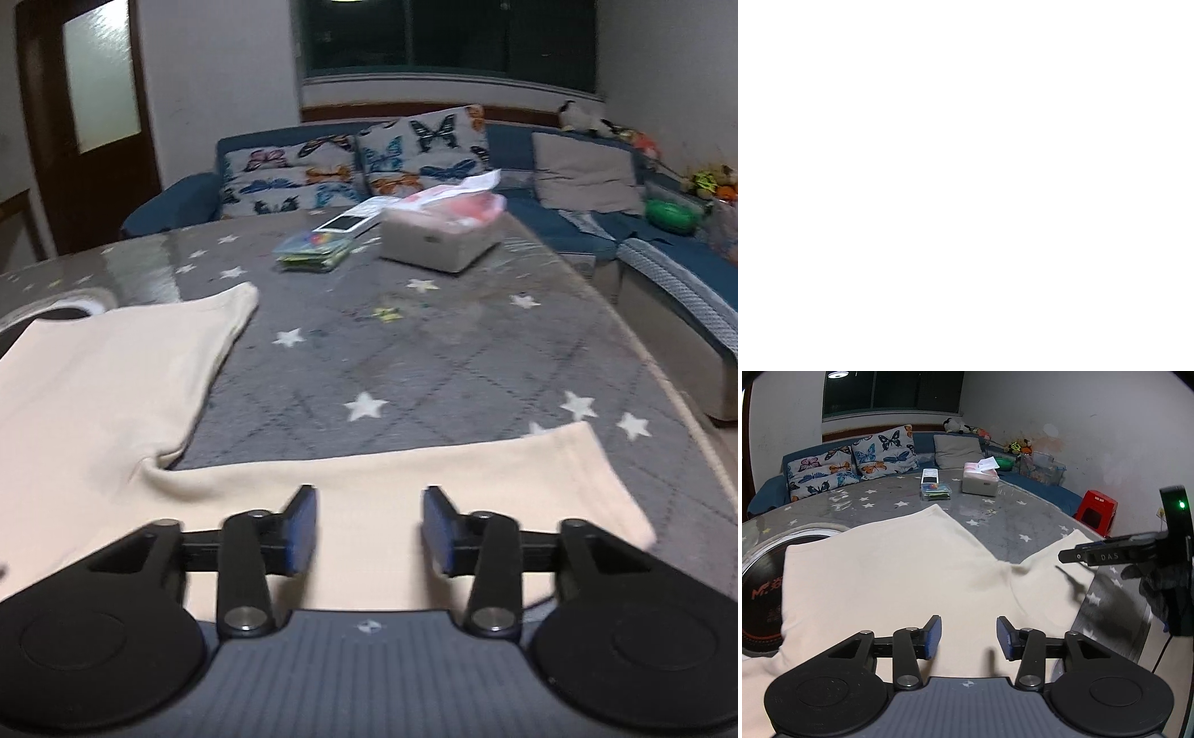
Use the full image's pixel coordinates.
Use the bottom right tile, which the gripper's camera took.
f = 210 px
Distance of the small packet at (936, 493) from the lens in centimetres?
Answer:
42.7 cm
Estimate, in the real 3D scene, the distance from the small packet at (936, 493) to the grey star-patterned table at (1013, 517). Give it in centimetres.
Answer:
17.2 cm
From where the camera sits, does the spot at (1117, 590) lie nearer than the white remote at (929, 477)? Yes or no?
Answer:
yes
Report the depth value at the tissue box at (980, 483). Give it in centimetres.
Answer:
46.9 cm
Give the depth of the grey star-patterned table at (1013, 517) relative to the camera. Give it in centimetres.
Answer:
40.9 cm
